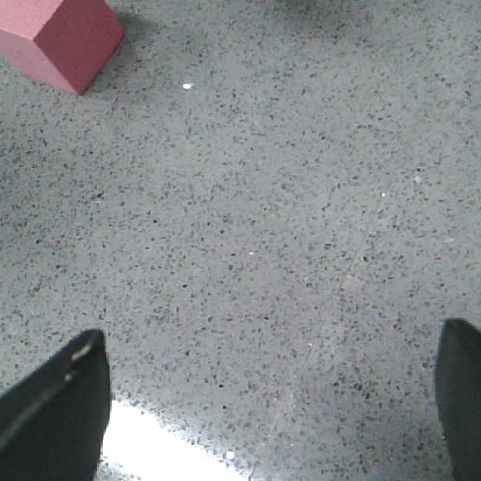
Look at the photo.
> Do we move right or left to line up with the pink-red cube?
Left!
> how far do the fingers have to go forward to get to the pink-red cube
Still 282mm.
